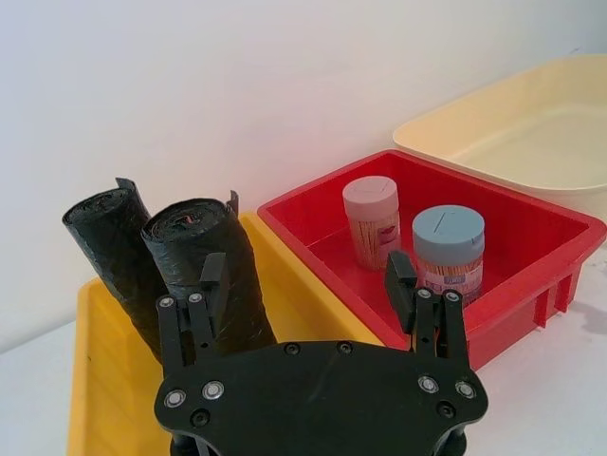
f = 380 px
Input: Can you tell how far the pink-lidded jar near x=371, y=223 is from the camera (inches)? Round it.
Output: It's about 13 in away.
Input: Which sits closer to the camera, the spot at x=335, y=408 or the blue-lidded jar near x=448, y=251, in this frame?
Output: Closer: the spot at x=335, y=408
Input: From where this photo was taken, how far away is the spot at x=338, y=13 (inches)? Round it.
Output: The spot at x=338, y=13 sits about 17 in away.
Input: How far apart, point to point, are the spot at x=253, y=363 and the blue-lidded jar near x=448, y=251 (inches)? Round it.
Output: Close to 7 in.
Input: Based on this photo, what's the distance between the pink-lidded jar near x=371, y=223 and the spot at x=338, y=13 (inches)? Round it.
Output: Looks like 10 in.
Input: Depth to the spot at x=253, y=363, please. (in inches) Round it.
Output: It's 4 in away.
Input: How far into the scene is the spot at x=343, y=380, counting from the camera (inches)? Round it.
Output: Approximately 4 in.
